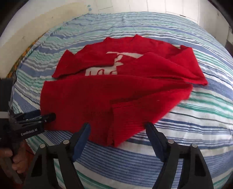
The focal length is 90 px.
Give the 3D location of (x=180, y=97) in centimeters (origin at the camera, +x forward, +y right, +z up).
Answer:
(10.6, 9.3, 0.5)

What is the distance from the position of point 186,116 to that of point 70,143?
0.159 meters

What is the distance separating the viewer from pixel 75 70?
0.723 feet

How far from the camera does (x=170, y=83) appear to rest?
0.121 m

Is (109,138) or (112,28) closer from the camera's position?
(109,138)

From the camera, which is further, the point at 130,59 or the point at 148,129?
the point at 130,59

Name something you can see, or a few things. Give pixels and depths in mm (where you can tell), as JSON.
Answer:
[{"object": "white lettering", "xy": [100, 71], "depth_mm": 195}, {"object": "pale headboard", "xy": [36, 29]}, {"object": "bed", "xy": [194, 129]}, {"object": "red sweater", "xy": [90, 98], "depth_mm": 150}]

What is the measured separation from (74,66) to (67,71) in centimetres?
2.6

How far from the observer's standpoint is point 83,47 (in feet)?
1.031

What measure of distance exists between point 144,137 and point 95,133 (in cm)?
7.4

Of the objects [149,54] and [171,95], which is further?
[149,54]

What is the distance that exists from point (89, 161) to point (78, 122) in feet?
0.226

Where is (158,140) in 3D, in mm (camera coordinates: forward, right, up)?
(72, 39, -37)

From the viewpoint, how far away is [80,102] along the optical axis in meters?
0.154

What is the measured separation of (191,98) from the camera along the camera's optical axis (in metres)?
0.119

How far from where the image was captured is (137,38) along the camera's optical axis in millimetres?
260

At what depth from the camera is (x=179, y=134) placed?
3.92 inches

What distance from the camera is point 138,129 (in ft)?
0.368
